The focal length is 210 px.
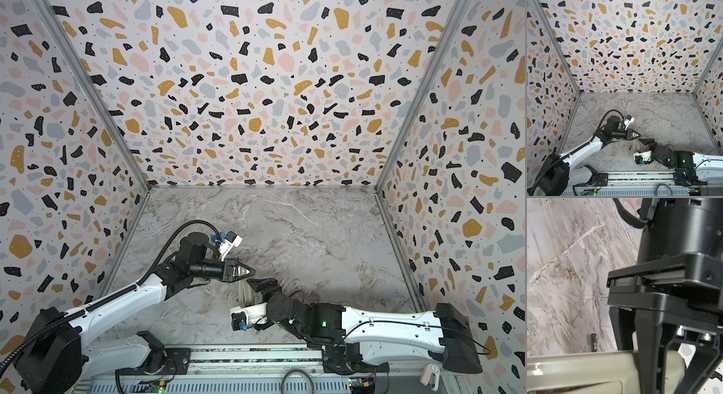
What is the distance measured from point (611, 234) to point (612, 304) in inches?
16.90

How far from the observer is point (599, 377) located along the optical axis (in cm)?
11.9

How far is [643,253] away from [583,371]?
0.080 metres

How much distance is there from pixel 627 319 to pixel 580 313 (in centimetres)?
23.6

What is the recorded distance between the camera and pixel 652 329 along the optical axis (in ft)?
0.387

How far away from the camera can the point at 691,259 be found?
3.86 inches

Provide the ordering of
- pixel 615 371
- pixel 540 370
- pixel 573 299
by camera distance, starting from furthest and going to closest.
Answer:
1. pixel 573 299
2. pixel 615 371
3. pixel 540 370

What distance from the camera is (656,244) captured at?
13.4 cm

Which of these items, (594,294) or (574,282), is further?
(594,294)

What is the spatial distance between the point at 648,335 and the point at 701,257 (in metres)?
0.049

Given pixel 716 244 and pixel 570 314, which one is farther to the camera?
pixel 570 314

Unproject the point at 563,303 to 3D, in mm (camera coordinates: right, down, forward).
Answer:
(-107, 12, 347)

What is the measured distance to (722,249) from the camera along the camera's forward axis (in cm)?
13.8

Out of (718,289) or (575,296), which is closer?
(718,289)

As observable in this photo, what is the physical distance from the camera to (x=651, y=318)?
0.118m

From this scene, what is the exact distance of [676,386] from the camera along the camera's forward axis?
0.486 feet

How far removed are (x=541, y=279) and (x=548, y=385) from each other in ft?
0.815

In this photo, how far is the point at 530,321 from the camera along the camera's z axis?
11.18 inches

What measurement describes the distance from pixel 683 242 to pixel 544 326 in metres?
0.245

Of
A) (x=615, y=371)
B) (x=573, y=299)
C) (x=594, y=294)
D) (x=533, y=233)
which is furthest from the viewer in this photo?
(x=594, y=294)

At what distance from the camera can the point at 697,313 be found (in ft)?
0.423

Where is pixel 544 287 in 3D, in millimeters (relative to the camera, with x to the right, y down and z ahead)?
(-130, -12, 323)

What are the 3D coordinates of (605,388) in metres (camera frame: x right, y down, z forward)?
(-0.012, 0.051, 0.120)
